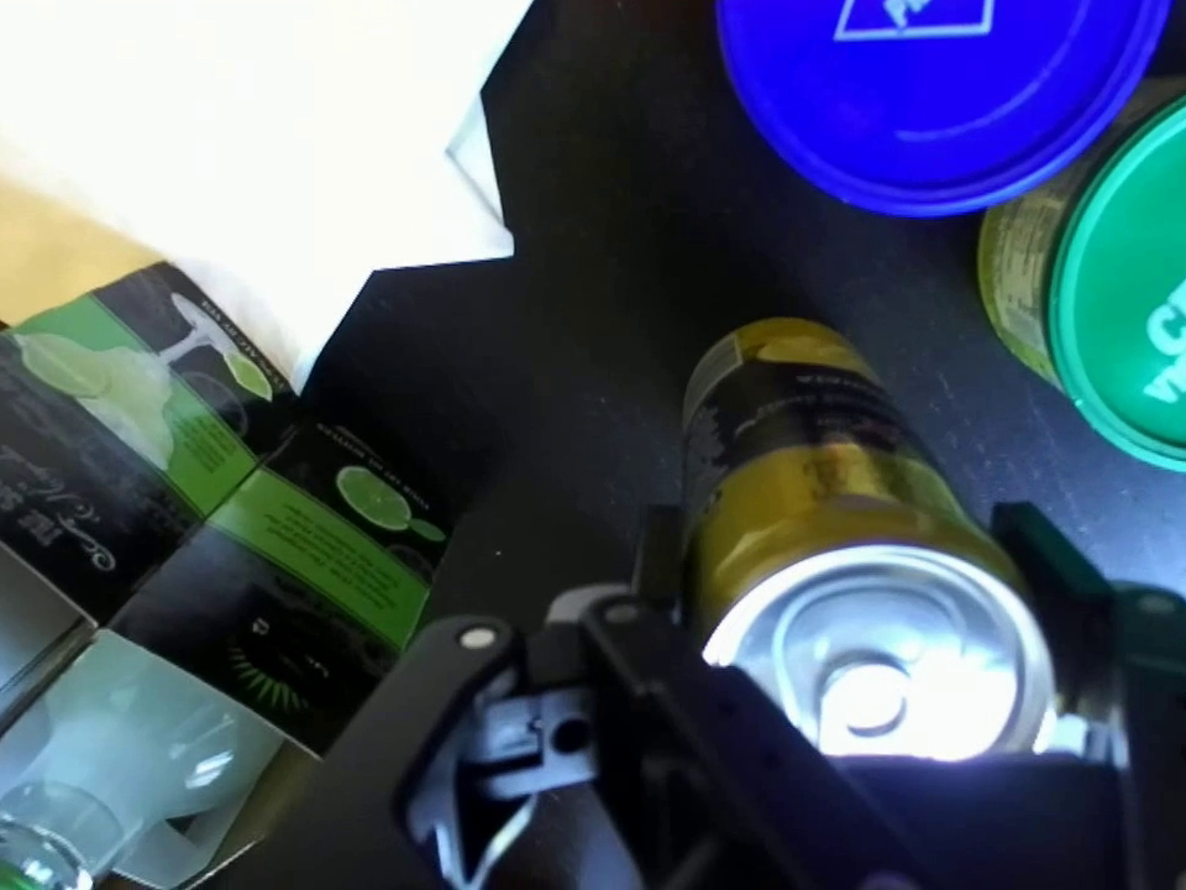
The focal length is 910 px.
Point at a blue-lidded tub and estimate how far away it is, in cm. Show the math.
Location: (954, 99)
Endpoints: (745, 109), (1119, 109)
Apparent size = 1119 − 745 = 374 px
Real size ≈ 7.4 cm
Distance = focal length × real size ÷ apparent size = 910 × 7.4 ÷ 374 = 18.0 cm
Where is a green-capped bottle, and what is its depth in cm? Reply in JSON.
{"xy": [137, 717], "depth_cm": 17.3}
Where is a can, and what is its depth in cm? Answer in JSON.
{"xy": [818, 482], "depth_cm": 14.8}
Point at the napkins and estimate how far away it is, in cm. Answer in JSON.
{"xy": [248, 137], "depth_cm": 23.9}
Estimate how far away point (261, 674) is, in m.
0.187
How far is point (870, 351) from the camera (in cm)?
26.6
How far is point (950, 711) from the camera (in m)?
0.141
